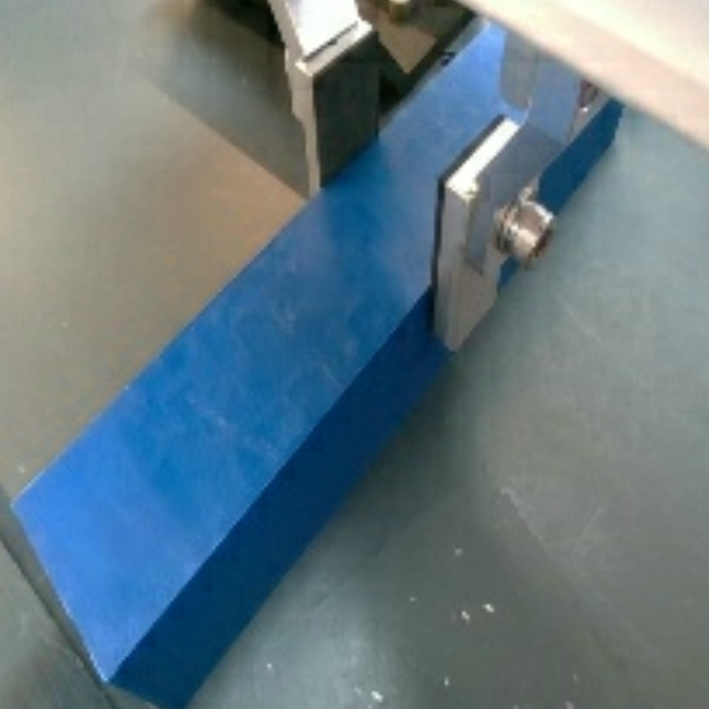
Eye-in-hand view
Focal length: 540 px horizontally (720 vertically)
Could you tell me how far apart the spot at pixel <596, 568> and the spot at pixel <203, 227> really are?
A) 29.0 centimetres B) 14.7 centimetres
B
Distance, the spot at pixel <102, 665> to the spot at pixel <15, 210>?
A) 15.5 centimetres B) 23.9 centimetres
A
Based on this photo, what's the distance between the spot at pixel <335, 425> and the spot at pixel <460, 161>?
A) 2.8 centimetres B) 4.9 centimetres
B
